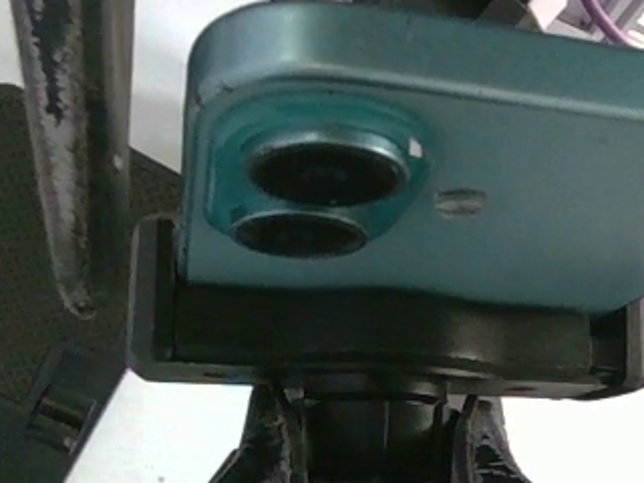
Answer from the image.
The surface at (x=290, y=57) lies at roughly 7.3 cm from the camera.
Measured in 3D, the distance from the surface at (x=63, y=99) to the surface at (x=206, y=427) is 28.7 cm.
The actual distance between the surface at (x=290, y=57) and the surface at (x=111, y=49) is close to 2.7 cm.
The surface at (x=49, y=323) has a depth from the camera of 28.3 cm.
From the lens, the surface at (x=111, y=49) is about 9.2 cm away.
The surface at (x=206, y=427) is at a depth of 36.2 cm.
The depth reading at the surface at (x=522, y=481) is 9.8 cm.
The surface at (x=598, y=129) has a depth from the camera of 7.8 cm.
